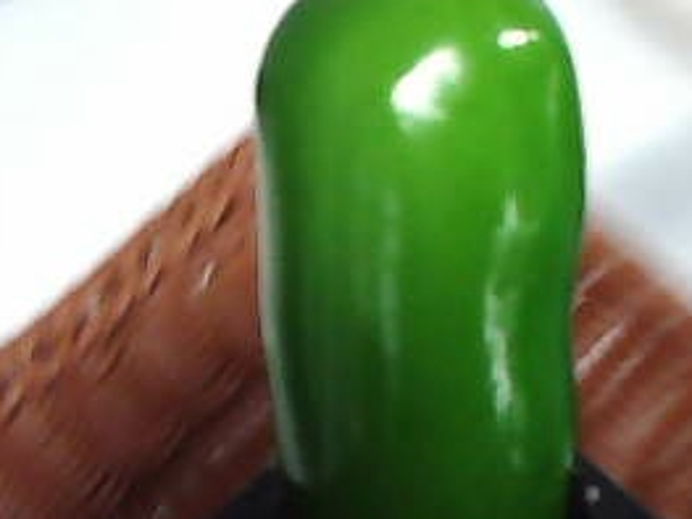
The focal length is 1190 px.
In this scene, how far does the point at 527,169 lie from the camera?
9.3 centimetres

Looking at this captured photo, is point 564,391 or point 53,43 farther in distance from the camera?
point 53,43

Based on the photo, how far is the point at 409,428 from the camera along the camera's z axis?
98 mm

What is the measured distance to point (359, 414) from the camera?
3.89 inches

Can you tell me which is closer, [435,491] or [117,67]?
[435,491]

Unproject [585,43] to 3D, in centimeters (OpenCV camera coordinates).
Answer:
(11.1, -10.1, 54.9)

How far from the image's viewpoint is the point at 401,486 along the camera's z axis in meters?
0.100

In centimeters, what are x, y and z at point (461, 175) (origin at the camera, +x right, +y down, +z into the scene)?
(0.9, -0.6, 9.1)

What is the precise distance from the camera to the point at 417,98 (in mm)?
91

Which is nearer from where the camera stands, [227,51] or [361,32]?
[361,32]

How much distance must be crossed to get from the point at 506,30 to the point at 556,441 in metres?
0.037

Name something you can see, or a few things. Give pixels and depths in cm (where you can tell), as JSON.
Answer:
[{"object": "basket", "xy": [74, 493]}, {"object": "dark green cucumber", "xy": [419, 306], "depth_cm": 9.4}]

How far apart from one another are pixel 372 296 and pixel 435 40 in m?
0.020

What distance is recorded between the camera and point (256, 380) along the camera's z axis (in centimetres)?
43.6

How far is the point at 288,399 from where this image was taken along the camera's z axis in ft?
0.344

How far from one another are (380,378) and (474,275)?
0.012 meters

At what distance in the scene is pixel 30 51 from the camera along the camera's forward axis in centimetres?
53.2
